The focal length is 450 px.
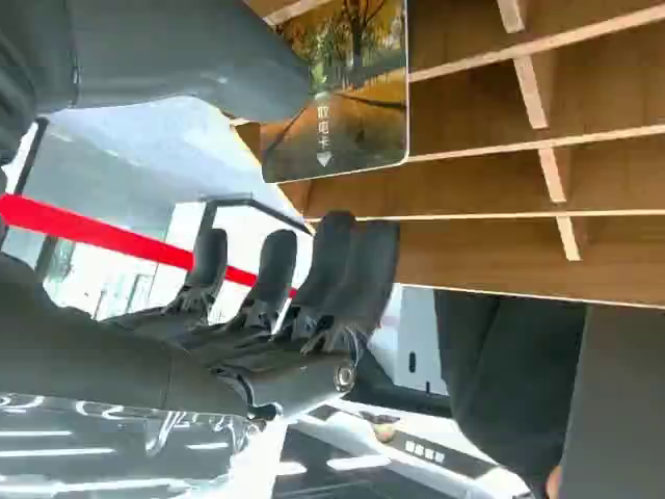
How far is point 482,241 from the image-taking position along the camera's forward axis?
0.143m

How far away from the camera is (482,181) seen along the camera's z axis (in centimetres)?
12.7

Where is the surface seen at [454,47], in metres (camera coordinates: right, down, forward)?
(0.025, -0.041, 0.092)

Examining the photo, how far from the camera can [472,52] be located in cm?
8.8

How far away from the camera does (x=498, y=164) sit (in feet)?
0.411

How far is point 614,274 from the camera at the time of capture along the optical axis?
11.8 cm

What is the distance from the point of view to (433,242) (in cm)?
15.3

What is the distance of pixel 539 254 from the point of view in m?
0.132

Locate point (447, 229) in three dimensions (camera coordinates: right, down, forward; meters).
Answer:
(0.038, -0.007, 0.152)

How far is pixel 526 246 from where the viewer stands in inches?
5.29

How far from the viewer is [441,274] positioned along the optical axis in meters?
0.148

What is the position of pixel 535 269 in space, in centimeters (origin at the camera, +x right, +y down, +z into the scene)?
(5.8, 0.6, 13.0)
